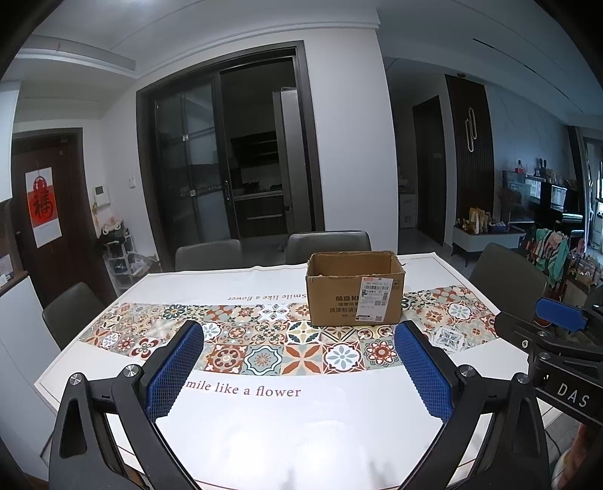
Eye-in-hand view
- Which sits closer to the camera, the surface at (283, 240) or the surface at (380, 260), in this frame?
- That's the surface at (380, 260).
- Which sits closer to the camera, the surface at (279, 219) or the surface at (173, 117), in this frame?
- That's the surface at (173, 117).
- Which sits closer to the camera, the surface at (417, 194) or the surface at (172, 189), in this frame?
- That's the surface at (172, 189).
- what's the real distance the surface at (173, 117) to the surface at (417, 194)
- Roughly 3.59 m.
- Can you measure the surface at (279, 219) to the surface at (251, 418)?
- roughly 3.42 m
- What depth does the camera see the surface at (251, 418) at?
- Looks like 0.34 m.
